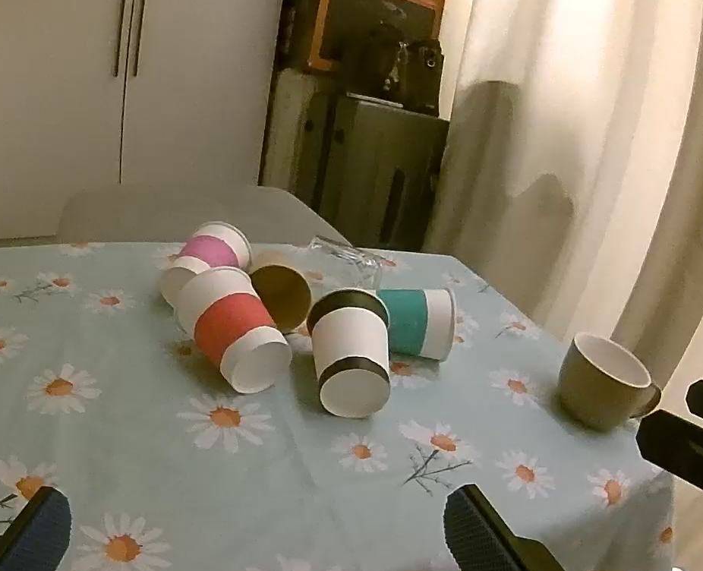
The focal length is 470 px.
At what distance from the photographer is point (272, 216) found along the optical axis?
2.987 ft

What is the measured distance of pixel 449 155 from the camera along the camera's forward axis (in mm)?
1295

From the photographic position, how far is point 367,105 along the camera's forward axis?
120.1cm

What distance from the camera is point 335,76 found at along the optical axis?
1.34 meters

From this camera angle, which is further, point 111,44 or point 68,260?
point 111,44

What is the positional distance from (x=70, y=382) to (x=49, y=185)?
53.69 inches

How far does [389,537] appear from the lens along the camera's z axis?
0.26 m

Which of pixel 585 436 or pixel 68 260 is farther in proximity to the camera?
pixel 68 260

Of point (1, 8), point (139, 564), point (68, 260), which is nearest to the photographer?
point (139, 564)

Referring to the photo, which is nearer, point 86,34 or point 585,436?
point 585,436

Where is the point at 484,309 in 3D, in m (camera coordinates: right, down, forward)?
(0.183, 0.028, 0.626)

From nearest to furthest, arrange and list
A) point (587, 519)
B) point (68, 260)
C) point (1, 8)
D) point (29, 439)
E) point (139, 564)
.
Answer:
point (139, 564) < point (29, 439) < point (587, 519) < point (68, 260) < point (1, 8)

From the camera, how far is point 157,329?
40.6 cm

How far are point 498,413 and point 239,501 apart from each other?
258 millimetres

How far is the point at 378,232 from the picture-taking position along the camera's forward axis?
1.38m

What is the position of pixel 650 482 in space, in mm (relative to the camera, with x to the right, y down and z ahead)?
(321, 180, 383)

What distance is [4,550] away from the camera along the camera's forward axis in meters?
0.06

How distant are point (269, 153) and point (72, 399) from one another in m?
1.44

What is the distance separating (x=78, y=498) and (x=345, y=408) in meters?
0.21

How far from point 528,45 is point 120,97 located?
4.049 feet

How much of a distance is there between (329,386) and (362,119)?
101.9cm

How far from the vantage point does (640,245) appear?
862 millimetres

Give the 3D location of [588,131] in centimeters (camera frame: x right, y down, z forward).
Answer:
(59.9, -39.5, 102.0)
